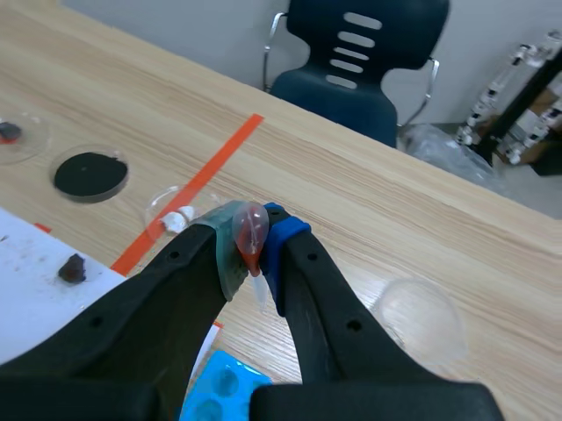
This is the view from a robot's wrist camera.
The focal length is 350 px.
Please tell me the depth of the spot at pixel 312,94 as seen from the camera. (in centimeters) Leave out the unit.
114.3
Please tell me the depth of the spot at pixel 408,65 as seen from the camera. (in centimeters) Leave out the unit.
105.6
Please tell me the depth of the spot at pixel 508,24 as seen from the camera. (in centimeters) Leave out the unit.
131.9
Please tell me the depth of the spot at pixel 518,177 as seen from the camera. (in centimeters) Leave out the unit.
175.8
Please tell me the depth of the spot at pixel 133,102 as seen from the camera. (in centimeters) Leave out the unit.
51.9
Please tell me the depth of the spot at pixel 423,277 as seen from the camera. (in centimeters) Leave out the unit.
42.5
